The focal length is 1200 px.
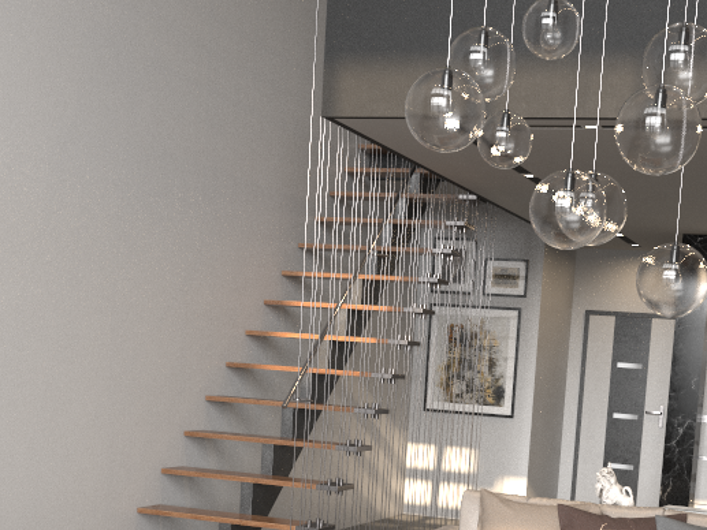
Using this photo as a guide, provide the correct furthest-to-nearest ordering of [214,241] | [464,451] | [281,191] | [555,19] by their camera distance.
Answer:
[464,451] > [281,191] > [214,241] > [555,19]

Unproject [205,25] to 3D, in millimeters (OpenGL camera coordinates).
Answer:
(-871, 1406, -7844)

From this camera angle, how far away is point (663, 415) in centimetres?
1132

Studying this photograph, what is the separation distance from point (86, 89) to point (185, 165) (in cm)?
99

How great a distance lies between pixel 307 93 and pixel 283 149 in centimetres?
55

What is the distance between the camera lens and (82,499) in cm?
665

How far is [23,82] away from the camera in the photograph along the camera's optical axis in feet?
20.7

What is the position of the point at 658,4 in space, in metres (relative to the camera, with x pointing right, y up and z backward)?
(1.45, 1.22, -5.93)

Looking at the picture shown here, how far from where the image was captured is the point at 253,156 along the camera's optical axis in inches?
330

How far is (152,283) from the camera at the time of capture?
7293 millimetres

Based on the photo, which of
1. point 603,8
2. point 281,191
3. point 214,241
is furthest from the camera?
point 281,191

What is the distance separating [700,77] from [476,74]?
0.68 metres

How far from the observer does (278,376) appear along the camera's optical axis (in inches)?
344

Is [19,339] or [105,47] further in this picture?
[105,47]

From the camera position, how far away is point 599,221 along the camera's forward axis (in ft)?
12.0

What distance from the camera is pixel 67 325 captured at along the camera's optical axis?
21.6 feet

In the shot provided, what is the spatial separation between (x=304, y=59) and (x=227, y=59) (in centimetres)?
108

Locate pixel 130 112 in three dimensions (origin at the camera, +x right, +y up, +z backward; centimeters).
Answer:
(-122, 81, -712)

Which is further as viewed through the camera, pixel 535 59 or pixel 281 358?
pixel 281 358

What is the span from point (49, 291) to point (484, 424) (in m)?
5.33

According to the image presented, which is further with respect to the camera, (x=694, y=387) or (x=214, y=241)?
(x=694, y=387)

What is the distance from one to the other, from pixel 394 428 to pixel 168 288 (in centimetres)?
388

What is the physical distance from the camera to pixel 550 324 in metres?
11.1
